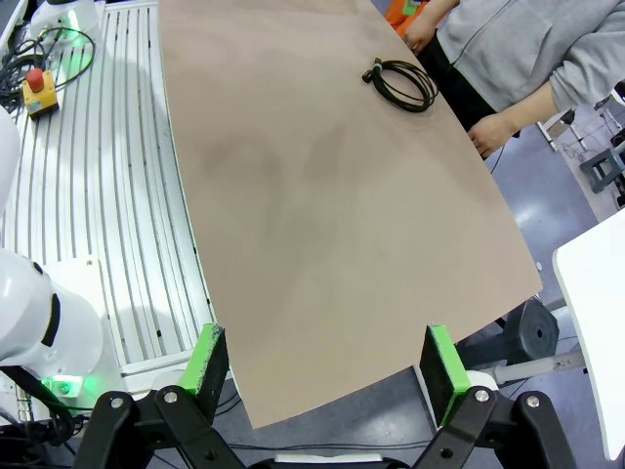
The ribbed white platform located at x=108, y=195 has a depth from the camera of 0.556 meters.
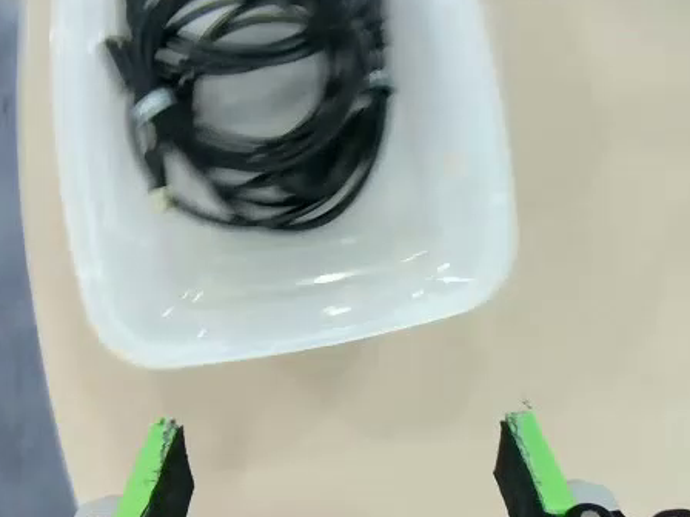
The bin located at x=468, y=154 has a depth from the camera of 0.272 meters.
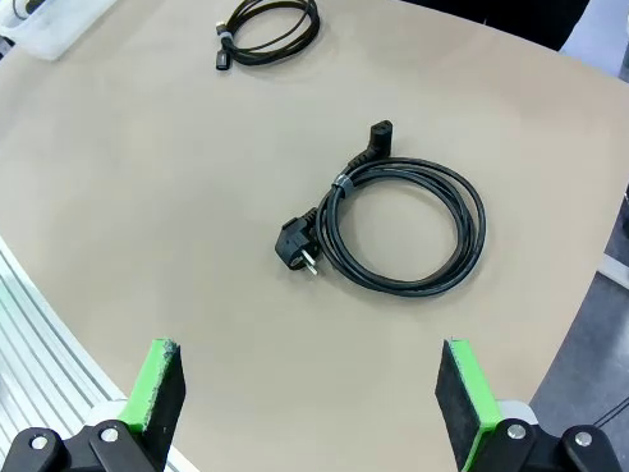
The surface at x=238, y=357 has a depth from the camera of 0.422 meters.
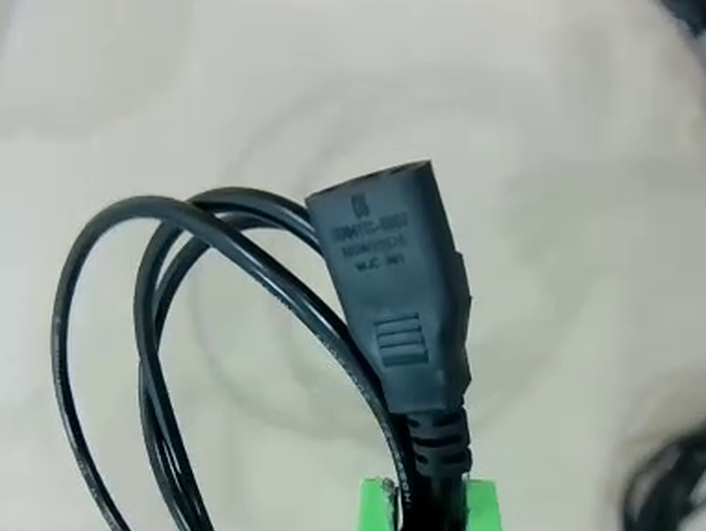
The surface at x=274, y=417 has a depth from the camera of 0.305 meters.
